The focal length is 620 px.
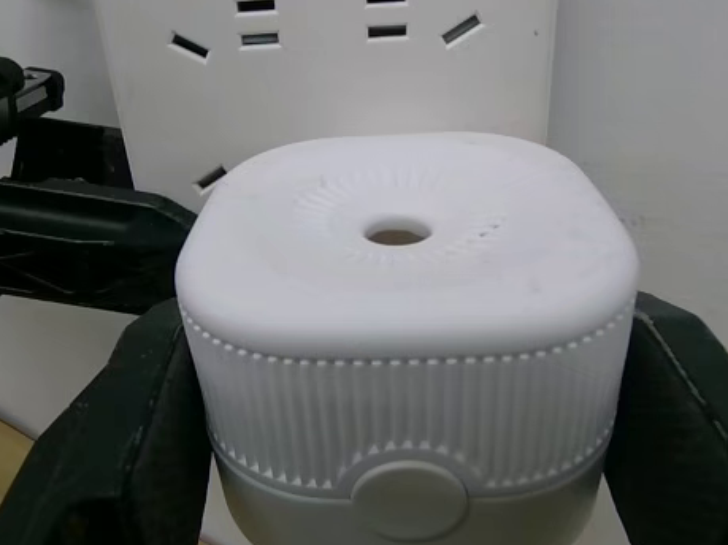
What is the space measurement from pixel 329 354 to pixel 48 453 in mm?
30

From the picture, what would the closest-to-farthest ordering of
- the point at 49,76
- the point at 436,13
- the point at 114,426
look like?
the point at 114,426
the point at 436,13
the point at 49,76

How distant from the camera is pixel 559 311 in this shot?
0.213ft

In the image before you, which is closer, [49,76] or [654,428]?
[654,428]

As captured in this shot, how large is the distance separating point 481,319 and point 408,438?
0.61 inches

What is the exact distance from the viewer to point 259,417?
0.229 ft

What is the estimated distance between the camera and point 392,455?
6.9 cm

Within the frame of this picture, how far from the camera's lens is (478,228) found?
0.079 m

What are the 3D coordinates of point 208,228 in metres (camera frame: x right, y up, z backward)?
(-0.020, 0.006, -0.081)

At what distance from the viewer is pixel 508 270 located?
2.75 inches

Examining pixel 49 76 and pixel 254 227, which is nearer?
pixel 254 227

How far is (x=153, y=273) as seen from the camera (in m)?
0.121

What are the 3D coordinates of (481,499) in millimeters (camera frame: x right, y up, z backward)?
(13, -26, -73)

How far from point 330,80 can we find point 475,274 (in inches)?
2.36

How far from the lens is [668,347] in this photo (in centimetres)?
7.4

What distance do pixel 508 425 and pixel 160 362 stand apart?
0.040 m

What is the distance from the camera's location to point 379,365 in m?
0.064

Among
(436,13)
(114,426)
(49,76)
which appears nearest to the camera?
(114,426)

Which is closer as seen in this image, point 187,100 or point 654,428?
point 654,428

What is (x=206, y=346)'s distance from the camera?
0.069 meters

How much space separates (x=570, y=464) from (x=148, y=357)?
0.169 feet

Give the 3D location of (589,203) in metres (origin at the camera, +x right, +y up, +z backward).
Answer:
(0.030, 0.009, -0.084)
